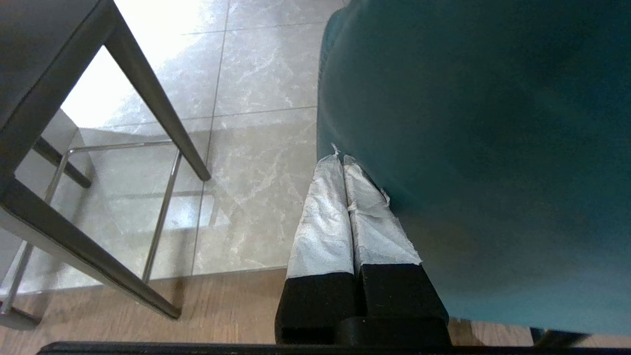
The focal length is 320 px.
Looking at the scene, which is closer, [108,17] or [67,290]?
[108,17]

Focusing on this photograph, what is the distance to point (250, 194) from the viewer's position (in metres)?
0.996

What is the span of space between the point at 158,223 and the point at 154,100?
374 millimetres

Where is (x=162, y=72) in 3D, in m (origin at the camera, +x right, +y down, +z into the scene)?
(-0.654, -0.473, 1.356)

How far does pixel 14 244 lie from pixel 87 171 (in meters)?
0.274

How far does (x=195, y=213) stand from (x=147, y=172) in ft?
0.799

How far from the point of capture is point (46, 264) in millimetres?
857

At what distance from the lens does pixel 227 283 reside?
836mm

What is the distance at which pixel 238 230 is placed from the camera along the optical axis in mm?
923

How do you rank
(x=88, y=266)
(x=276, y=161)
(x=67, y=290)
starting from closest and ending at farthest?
(x=88, y=266), (x=67, y=290), (x=276, y=161)

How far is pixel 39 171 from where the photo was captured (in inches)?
40.67

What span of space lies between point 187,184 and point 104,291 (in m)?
0.364

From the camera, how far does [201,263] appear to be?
34.07 inches

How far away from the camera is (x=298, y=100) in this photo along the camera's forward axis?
1.250 m

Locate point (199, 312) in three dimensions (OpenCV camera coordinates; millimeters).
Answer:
(-289, 320, 794)

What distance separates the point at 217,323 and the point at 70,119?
3.233 ft

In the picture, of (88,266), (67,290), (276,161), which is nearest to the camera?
(88,266)

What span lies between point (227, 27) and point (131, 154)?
0.831 m

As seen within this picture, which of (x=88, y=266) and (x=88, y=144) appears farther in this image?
(x=88, y=144)

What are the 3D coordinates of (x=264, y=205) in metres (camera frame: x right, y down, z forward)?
(-0.157, 0.066, 0.972)

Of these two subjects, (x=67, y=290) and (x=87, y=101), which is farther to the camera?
(x=87, y=101)

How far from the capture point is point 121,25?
57.7 cm

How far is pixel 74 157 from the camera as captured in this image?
3.530 feet
